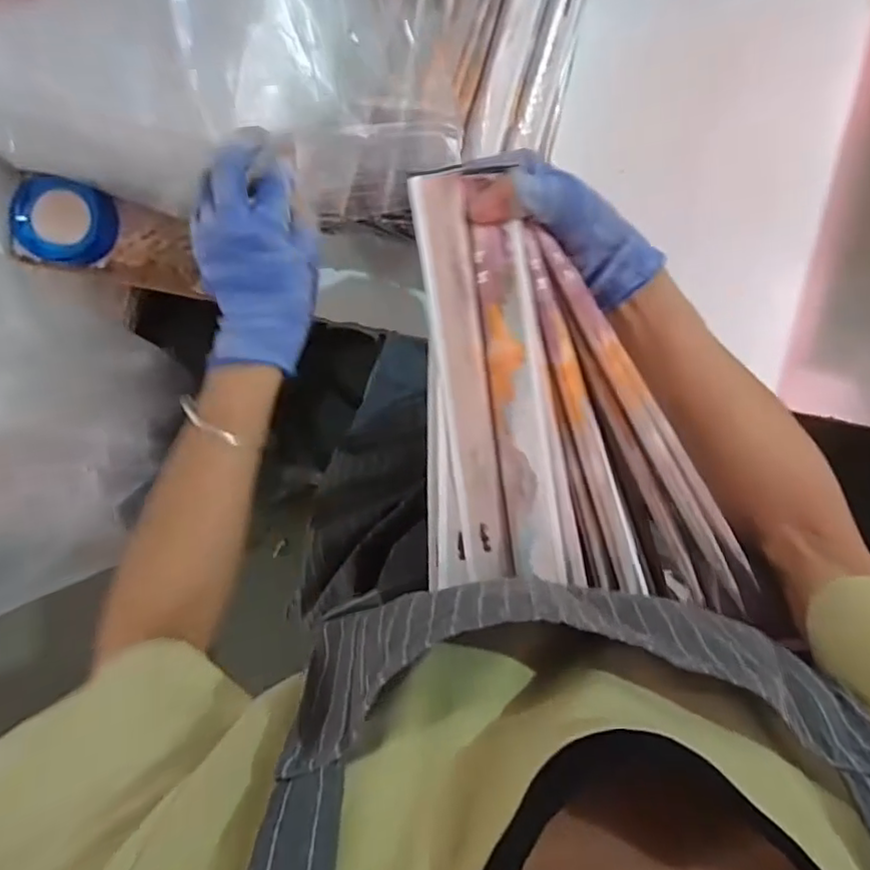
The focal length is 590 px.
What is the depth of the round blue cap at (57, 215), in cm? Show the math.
Opposite edges: (8, 221), (120, 221)
Real size ≈ 8.8 cm
Apparent size = 120 - 8 = 112 px
Depth = focal length * real size / apparent size = 590 * 8.8 / 112 = 46.4 cm
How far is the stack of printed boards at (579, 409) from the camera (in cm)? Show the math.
Opposite edges: (487, 166), (487, 580)
Real size ≈ 23.0 cm
Apparent size = 580 - 166 = 414 px
Depth = focal length * real size / apparent size = 590 * 23.0 / 414 = 32.8 cm
